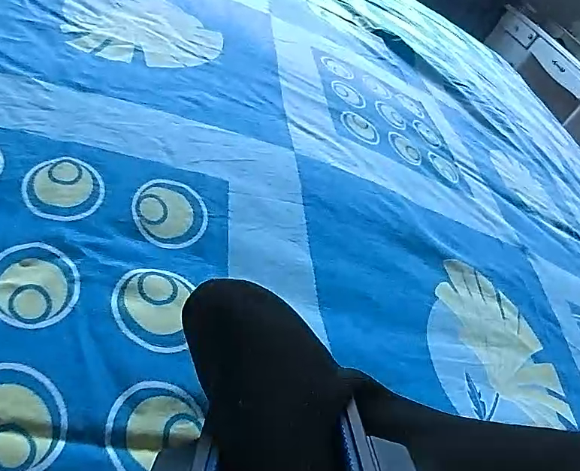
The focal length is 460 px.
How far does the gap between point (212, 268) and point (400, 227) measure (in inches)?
5.28

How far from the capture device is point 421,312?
8.89 inches

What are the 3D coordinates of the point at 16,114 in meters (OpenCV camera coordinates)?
(-0.128, -0.061, 0.186)

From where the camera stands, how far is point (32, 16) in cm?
25.1

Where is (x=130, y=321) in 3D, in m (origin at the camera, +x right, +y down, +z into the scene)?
(-0.054, 0.028, 0.146)

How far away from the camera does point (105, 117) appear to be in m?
0.212

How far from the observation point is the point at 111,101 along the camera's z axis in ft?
0.731

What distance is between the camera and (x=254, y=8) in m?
0.437

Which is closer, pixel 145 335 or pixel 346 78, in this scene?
pixel 145 335

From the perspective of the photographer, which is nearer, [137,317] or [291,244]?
[137,317]

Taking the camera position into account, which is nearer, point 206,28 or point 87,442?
point 87,442

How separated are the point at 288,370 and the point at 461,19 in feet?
10.289

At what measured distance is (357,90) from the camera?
15.72 inches

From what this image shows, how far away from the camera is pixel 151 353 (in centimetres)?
14.2

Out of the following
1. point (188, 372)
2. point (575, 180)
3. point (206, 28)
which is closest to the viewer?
point (188, 372)

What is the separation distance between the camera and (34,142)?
180mm

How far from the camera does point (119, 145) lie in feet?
0.666

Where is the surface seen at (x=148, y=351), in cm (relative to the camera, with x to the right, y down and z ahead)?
(-4.7, 3.8, 14.2)

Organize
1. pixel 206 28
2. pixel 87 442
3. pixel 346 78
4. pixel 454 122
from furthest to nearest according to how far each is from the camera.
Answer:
pixel 454 122, pixel 346 78, pixel 206 28, pixel 87 442

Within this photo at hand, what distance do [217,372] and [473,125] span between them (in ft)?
1.743

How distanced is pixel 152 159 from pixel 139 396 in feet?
0.383

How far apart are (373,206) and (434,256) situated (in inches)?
1.89

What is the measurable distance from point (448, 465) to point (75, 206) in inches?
6.68
